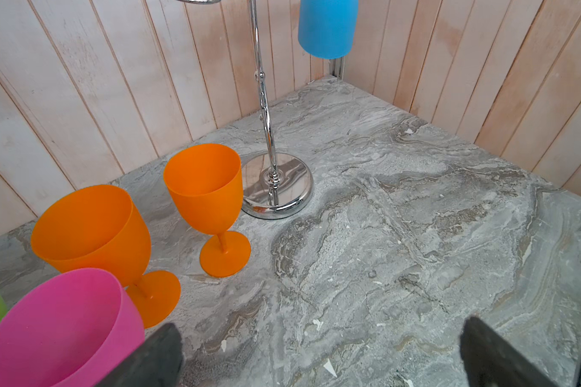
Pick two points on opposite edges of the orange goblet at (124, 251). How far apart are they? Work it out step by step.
Actual span ~ 18.2 cm
Edge pixels: (52, 205), (180, 288)
Apparent span = sqrt((180 - 52)**2 + (288 - 205)**2) = 153 px
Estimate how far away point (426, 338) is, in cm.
36.9
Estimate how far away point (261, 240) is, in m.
0.46
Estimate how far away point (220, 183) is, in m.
0.38
